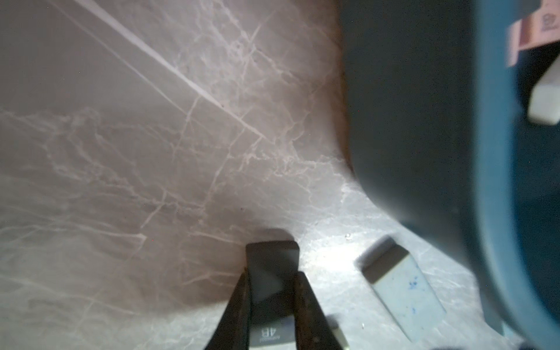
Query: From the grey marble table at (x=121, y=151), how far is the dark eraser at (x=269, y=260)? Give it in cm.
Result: 7.8
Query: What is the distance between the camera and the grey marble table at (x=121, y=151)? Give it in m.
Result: 0.084
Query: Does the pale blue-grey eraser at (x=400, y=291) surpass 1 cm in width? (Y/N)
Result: Y
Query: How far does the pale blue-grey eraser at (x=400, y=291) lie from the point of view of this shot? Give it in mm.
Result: 99
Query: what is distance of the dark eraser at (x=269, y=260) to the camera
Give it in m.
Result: 0.089
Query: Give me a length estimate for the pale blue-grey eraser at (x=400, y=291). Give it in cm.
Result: 4.5
